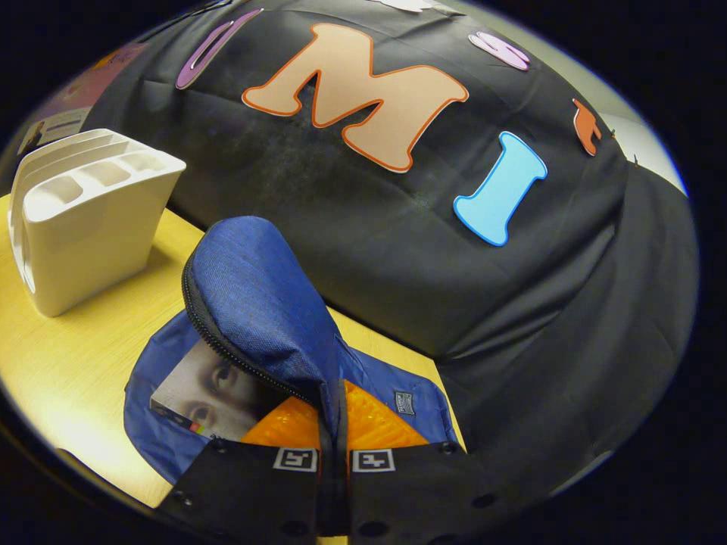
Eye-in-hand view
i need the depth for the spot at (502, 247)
50.1 cm

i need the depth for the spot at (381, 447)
6.9 cm

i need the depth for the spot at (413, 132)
38.6 cm

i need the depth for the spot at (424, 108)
35.8 cm

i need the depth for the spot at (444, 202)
45.4 cm

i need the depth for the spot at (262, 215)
44.7 cm

